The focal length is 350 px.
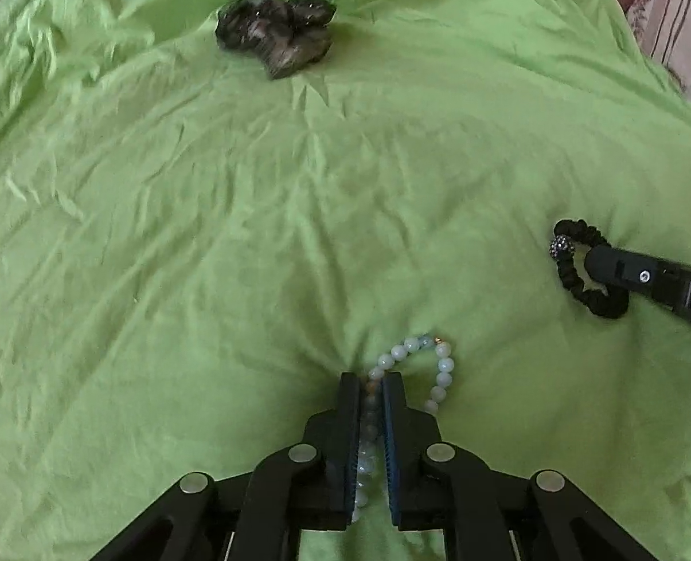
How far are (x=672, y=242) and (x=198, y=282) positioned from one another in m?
0.27

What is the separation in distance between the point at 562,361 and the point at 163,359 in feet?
0.50

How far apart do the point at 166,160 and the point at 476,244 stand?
0.557 ft

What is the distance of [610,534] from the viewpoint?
0.04m

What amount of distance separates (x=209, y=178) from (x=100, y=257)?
0.07 metres

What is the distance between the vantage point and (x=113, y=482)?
0.09 metres

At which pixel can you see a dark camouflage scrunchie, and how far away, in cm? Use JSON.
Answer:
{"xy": [275, 30], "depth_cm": 20.8}

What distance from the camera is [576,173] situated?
0.606 ft

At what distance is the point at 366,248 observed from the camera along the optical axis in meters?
0.14

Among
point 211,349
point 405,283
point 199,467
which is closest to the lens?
point 199,467

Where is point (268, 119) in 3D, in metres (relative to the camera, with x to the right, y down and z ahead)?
(-0.047, -0.097, 0.193)

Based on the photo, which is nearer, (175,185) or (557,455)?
(557,455)

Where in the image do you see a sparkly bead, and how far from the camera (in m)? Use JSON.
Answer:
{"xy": [561, 246], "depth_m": 0.146}

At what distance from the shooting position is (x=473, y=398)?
0.11 metres

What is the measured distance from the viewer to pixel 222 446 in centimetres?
9.7

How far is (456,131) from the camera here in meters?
0.20

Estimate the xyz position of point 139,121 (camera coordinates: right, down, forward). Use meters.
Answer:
(-0.148, -0.113, 0.201)

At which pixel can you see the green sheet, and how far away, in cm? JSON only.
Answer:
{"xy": [203, 225], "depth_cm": 14.6}

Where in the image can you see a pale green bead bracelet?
(436, 365)

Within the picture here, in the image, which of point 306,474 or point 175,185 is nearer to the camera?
point 306,474

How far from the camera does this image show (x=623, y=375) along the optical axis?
112 mm
